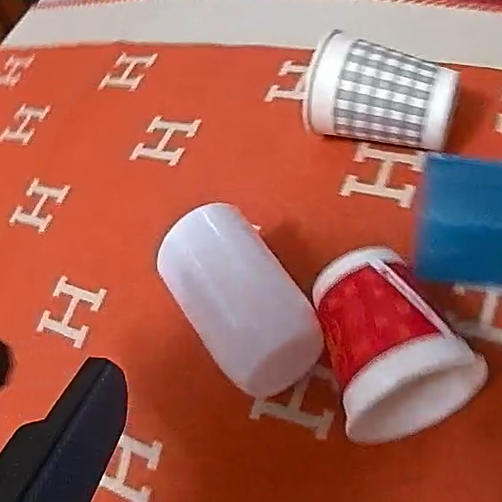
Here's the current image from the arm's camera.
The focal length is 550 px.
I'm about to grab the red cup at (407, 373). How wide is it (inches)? 2 in
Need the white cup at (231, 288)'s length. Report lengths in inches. Looks like 4 in.
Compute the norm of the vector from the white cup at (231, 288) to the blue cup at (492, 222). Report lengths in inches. Around 5 in, point to point.
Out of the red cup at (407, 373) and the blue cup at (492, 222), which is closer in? The red cup is nearer.
